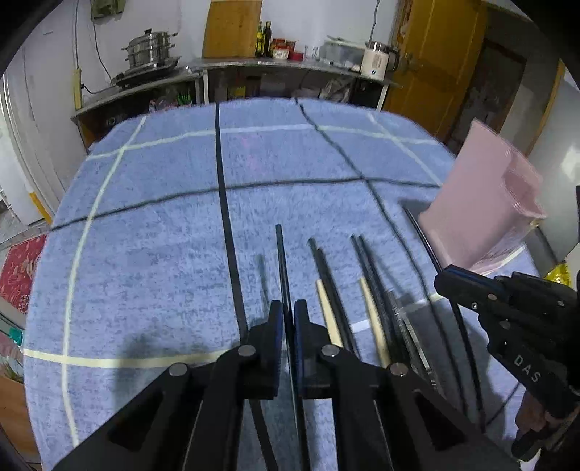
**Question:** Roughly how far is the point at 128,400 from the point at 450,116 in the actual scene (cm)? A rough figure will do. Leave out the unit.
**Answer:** 227

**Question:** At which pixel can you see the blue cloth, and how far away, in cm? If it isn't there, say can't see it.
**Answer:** 163,235, 18 centimeters

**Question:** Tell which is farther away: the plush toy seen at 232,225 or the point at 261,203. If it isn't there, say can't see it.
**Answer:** can't see it

